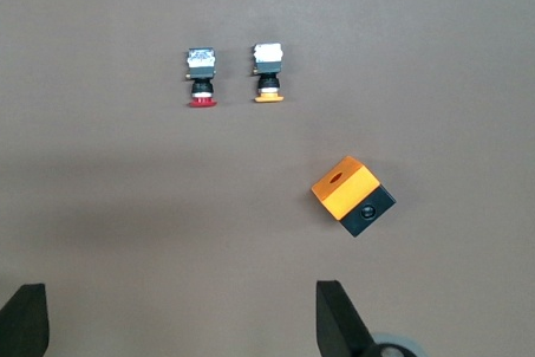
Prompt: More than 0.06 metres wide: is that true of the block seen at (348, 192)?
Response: Yes.

